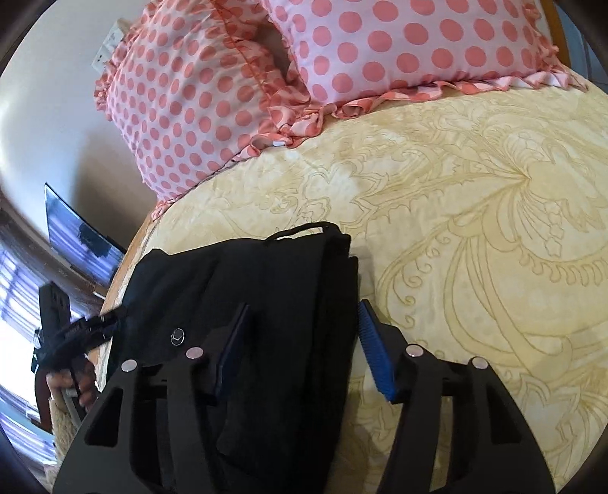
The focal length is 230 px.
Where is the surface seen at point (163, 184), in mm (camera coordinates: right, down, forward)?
(-328, -148, 465)

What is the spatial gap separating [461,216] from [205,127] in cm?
39.6

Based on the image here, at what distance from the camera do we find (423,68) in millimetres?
186

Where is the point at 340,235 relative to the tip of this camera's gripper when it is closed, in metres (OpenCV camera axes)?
(0.021, -0.044, 0.011)

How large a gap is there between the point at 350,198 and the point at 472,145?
4.54 inches

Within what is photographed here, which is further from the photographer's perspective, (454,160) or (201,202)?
(201,202)

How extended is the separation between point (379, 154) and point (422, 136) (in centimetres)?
4.5

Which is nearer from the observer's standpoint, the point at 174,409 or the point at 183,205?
the point at 174,409

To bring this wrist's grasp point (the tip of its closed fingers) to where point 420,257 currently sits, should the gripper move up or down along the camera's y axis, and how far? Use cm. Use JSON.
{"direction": "up", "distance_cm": 3.1}

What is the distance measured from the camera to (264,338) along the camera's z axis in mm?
116

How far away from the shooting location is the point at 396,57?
0.617 ft

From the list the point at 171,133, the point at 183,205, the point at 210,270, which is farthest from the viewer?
the point at 183,205

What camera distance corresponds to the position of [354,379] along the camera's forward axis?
10.4 cm

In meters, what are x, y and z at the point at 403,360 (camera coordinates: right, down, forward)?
(0.036, 0.040, 0.072)

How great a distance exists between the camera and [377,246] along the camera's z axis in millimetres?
142

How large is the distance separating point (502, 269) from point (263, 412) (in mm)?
138

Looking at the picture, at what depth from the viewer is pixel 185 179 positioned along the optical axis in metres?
0.439

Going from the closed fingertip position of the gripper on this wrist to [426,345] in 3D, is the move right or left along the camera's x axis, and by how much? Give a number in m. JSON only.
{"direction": "right", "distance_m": 0.057}

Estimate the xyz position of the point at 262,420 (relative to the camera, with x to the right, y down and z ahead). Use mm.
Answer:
(-19, 80, 86)

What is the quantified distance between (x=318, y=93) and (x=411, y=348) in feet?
1.078

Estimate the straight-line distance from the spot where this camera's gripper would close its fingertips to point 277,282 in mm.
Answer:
24

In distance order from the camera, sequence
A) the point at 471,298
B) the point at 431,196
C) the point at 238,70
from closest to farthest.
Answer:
the point at 471,298 < the point at 431,196 < the point at 238,70

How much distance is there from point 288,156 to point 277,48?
0.795ft

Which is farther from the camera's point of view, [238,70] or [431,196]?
[238,70]

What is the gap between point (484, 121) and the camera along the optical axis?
0.142 meters

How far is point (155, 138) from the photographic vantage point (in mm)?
379

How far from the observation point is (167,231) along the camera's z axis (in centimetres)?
40.3
